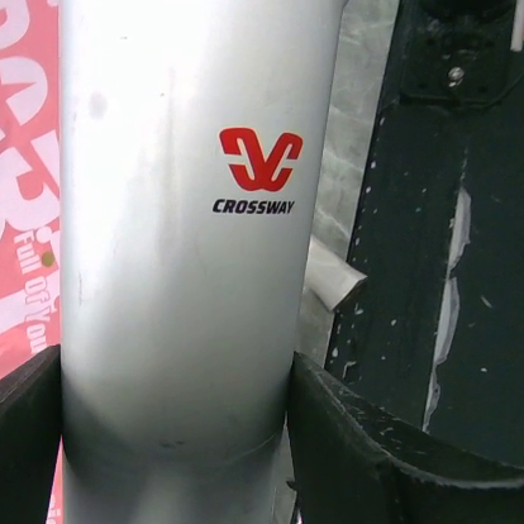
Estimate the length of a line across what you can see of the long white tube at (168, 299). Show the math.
Physical span ≈ 5.6 cm
Endpoints: (61, 299), (299, 299)
Span in the image = 299 - 61 = 238 px
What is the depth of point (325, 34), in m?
0.10
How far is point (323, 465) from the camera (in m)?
0.10
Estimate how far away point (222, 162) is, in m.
0.10
